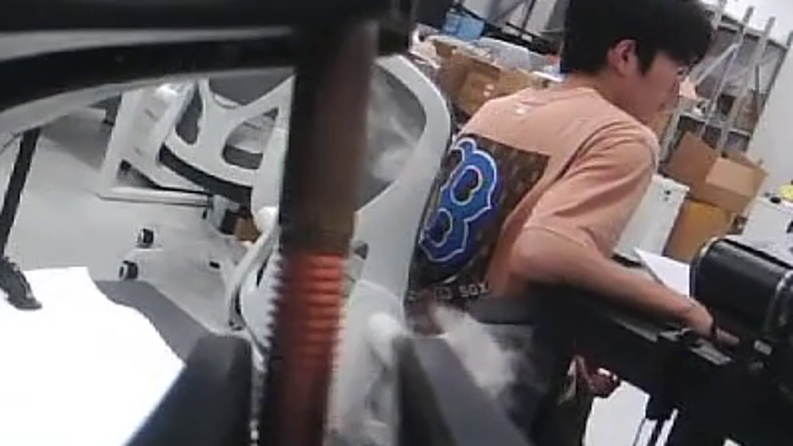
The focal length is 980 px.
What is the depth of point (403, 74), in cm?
155.7
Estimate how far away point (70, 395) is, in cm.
65.2
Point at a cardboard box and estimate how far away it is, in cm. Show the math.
Position in the image: (728, 180)
Edges: (703, 202), (723, 155)
Size in pixels = √((723 − 703)² + (202 − 155)²) = 51 px
Real size ≈ 35.3 cm
Depth = focal length × real size ÷ size in pixels = 980 × 35.3 ÷ 51 = 678.3 cm
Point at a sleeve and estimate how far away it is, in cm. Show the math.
Position in the image: (586, 208)
Edges: (564, 174), (632, 213)
Size in pixels = √((632 − 564)² + (213 − 174)²) = 78 px
Real size ≈ 12.2 cm
Depth = focal length × real size ÷ size in pixels = 980 × 12.2 ÷ 78 = 153.3 cm
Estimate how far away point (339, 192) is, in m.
0.106
